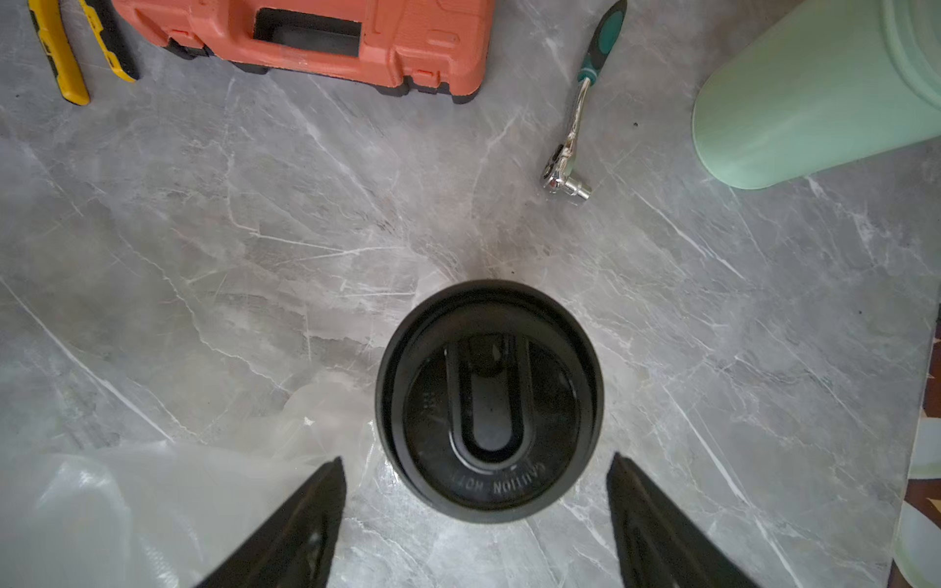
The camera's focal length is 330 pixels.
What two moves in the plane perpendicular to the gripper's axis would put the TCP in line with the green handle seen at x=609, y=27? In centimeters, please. In the tool frame, pointing the fingers straight at the green handle seen at x=609, y=27 calls for a shift of 11.0 centimeters to the right and 14.8 centimeters up.
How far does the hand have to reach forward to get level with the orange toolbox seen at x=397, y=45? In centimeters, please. Along the gripper's pointing direction, the orange toolbox seen at x=397, y=45 lies ahead of the fingertips by 21.3 centimeters.
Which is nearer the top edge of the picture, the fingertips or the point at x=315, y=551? The fingertips are closer to the top edge than the point at x=315, y=551.
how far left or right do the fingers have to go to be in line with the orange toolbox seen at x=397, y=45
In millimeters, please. With respect to the gripper tips, the lateral displacement of the orange toolbox seen at x=397, y=45 is 52 millimeters to the left.
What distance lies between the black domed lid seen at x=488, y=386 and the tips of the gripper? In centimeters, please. From the end effector fingertips to the black domed lid seen at x=488, y=386 it is 2.8 centimeters.
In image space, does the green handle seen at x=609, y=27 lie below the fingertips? No.
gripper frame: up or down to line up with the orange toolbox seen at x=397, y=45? In the gripper's own frame, pointing straight at the orange toolbox seen at x=397, y=45 requires the gripper to move up.
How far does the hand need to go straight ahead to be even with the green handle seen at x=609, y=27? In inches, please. The remaining forward travel before the fingers are even with the green handle seen at x=609, y=27 is 10.3 inches.
